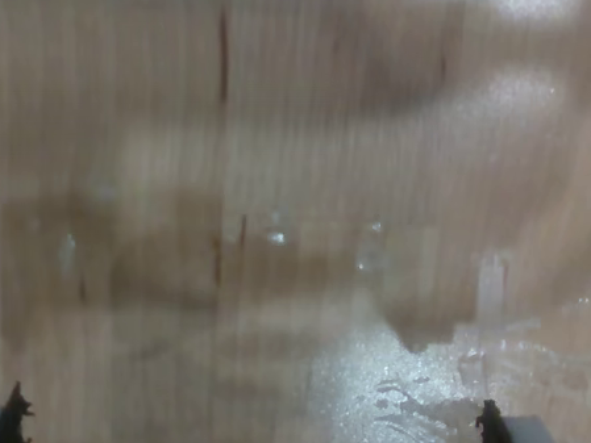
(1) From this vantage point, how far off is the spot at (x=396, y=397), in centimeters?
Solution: Estimated at 18.3 centimeters.
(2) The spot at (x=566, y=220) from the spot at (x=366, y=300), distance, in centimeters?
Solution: Roughly 4.5 centimeters.
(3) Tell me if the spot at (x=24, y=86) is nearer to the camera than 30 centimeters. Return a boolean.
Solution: true
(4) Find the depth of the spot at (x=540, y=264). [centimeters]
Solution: I'd estimate 17.5 centimeters.
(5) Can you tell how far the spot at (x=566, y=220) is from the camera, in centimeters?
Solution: Roughly 17.3 centimeters from the viewpoint.
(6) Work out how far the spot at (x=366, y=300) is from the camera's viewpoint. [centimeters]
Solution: Its depth is about 17.7 centimeters.
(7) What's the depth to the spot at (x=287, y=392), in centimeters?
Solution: It's about 18.2 centimeters away.
